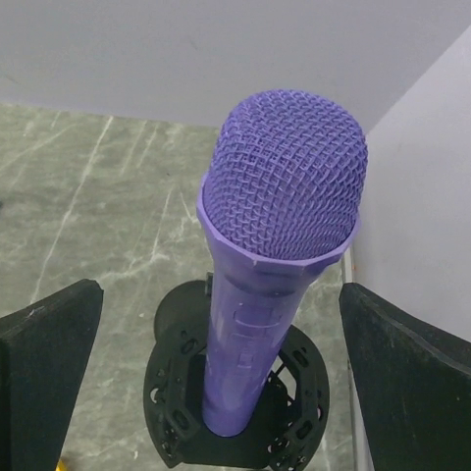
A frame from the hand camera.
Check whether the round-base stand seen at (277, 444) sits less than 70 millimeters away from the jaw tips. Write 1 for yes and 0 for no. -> 0
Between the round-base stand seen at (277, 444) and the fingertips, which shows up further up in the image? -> the fingertips
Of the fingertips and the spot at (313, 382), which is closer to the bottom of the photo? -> the spot at (313, 382)
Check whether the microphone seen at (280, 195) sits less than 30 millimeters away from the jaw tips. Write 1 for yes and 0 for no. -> 0
